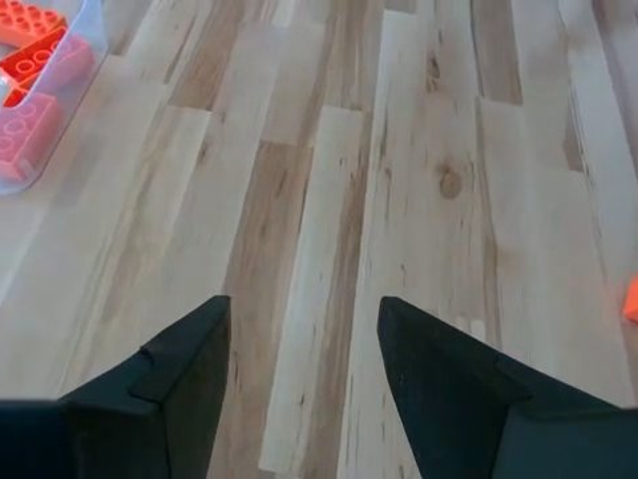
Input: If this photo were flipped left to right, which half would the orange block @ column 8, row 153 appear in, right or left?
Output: Right.
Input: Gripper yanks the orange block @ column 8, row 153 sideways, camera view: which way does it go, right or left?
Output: Right.
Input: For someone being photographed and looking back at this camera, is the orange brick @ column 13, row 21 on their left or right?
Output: Right.
